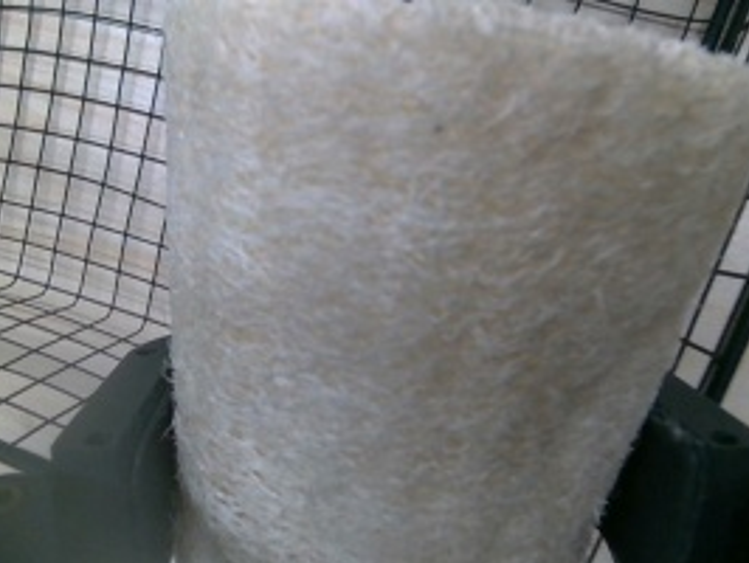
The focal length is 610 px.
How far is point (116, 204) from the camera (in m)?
0.202
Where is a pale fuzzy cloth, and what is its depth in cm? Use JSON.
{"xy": [463, 167], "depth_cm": 4.0}
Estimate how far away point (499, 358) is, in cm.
4.6
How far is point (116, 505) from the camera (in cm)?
6.9
